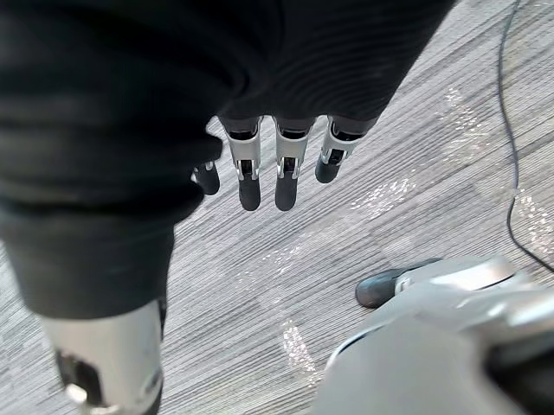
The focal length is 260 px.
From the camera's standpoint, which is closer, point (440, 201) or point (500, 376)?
point (500, 376)

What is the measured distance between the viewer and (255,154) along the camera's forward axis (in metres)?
0.135

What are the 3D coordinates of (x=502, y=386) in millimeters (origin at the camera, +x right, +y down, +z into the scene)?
(100, 73, 109)

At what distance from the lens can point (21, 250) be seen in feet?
0.144

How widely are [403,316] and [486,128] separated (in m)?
0.475

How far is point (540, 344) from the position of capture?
11.3 cm

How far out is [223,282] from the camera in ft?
2.102

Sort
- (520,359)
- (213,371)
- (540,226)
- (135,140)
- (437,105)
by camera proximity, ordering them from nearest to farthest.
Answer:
1. (135,140)
2. (520,359)
3. (540,226)
4. (437,105)
5. (213,371)

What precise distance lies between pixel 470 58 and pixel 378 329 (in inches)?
22.65

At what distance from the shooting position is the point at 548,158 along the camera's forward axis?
440 millimetres

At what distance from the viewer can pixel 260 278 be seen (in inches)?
23.78

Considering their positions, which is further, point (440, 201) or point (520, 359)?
point (440, 201)

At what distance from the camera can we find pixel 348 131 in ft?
0.344

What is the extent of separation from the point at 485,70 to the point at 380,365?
593 mm

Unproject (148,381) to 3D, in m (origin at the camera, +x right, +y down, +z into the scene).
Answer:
(-0.030, 0.040, 0.064)

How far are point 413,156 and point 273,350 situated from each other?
0.503m

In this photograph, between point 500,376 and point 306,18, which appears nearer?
point 306,18

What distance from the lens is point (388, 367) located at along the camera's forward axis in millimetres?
151

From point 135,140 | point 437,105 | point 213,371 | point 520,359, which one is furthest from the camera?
point 213,371

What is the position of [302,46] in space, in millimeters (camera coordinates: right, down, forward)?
(6, -33, 50)

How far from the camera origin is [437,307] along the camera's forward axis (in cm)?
18.1

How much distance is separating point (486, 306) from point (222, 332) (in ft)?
1.918

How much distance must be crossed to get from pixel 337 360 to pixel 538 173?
20.26 inches
